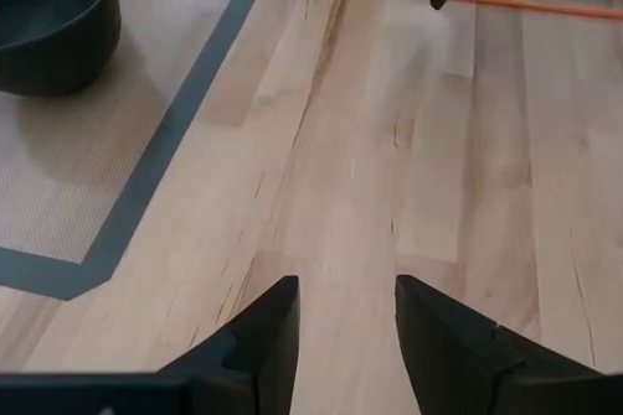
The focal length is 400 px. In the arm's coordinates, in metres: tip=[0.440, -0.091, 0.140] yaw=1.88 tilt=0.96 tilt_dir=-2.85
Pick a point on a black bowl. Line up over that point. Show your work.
Black bowl: pixel (32, 47)
Going straight down, the gripper lands at: (328, 404)
Offset right in the image ≈ -0.204 m
Offset up in the image ≈ 0.214 m
Image right, in the arm's axes = (cos(yaw), sin(yaw)) = (cos(1.88), sin(1.88)) = (-0.304, 0.953)
Image up, in the arm's axes = (-sin(yaw), cos(yaw)) = (-0.953, -0.304)
Move = offset right × image right + offset up × image up = -0.204 × (-0.304, 0.953) + 0.214 × (-0.953, -0.304) = (-0.142, -0.259) m
New position = tip + move = (0.440, -0.091) + (-0.142, -0.259) = (0.298, -0.350) m
Distance to move = √((-0.142)² + (-0.259)²) = 0.295 m
Lined up already (within 0.02 m)? 0.295 ≥ 0.02, so no
